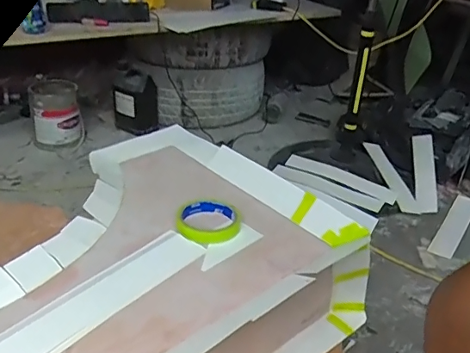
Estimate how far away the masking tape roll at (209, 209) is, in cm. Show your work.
Edge pixels: (175, 222), (241, 222)
Real size ≈ 9.3 cm
Size in pixels = 241 - 175 = 66 px
Focal length ≈ 490 px
Depth = focal length · real size / size in pixels = 490 · 9.3 / 66 = 69.0 cm
